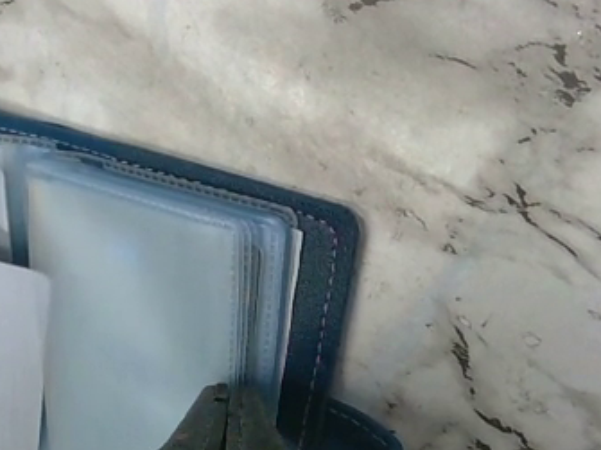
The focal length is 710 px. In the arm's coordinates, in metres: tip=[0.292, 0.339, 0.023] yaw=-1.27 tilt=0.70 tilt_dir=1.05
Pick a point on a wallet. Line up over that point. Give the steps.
Wallet: at (198, 275)
Going straight down, the gripper lands at: (259, 379)
Offset right in the image ≈ -0.008 m
Offset up in the image ≈ 0.026 m
Image right, in the arm's axes = (cos(yaw), sin(yaw)) = (cos(-1.27), sin(-1.27)) = (0.296, -0.955)
Image up, in the arm's axes = (-sin(yaw), cos(yaw)) = (0.955, 0.296)
Move = offset right * image right + offset up * image up = -0.008 * (0.296, -0.955) + 0.026 * (0.955, 0.296) = (0.022, 0.015) m
New position = tip + move = (0.292, 0.339) + (0.022, 0.015) = (0.314, 0.354) m
Distance to move = sqrt(0.022^2 + 0.015^2) = 0.027 m
Already lined up (within 0.02 m)? 0.027 >= 0.02, so no
